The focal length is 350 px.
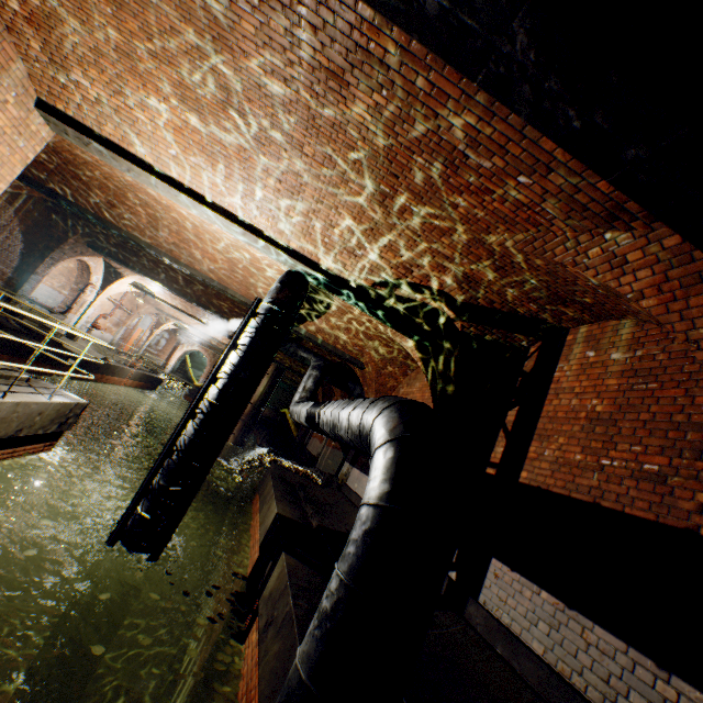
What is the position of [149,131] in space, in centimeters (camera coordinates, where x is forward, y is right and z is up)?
(555, -319, 348)

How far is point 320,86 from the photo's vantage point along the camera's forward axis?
3.57m

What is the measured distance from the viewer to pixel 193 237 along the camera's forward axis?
9.47 meters

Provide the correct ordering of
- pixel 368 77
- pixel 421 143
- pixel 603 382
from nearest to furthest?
pixel 368 77
pixel 421 143
pixel 603 382

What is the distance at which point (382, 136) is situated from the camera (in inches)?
149

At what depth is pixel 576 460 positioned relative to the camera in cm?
421

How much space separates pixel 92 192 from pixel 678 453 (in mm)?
13087

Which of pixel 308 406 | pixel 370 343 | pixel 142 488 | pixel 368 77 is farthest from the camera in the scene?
pixel 370 343

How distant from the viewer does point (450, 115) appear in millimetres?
3084

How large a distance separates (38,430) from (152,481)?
2.98 meters

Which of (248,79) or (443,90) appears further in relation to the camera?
(248,79)

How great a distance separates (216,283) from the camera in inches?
436

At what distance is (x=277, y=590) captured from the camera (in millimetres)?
4297

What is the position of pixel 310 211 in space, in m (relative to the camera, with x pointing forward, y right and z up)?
(5.66, -0.66, 2.25)

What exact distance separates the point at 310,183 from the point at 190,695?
8492 mm

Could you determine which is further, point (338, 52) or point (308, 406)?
point (308, 406)

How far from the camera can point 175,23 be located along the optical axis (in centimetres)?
376

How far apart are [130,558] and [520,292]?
283 inches

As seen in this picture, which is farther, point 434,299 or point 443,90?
point 434,299

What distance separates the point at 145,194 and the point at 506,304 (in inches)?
331

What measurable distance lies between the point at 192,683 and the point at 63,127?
9.96 meters

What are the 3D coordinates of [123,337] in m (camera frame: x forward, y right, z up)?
(25.03, -16.23, 0.98)

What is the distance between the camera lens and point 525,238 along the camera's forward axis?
163 inches
